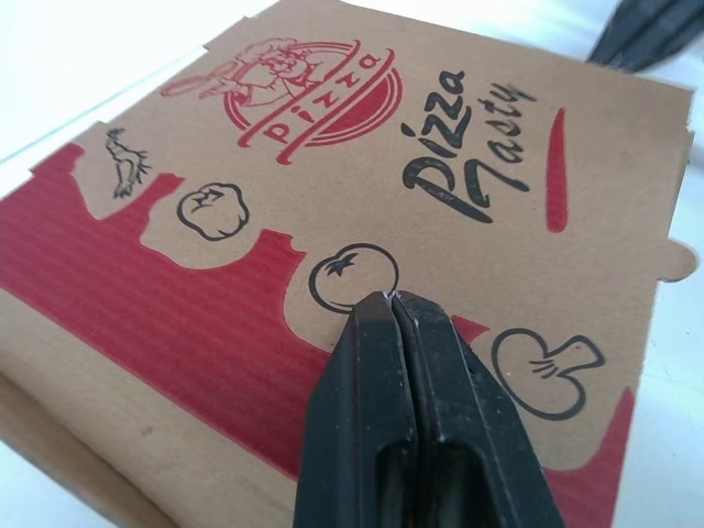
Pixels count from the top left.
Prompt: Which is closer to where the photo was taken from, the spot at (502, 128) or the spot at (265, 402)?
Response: The spot at (265, 402)

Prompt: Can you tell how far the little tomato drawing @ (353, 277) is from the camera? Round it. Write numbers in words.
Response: Four inches

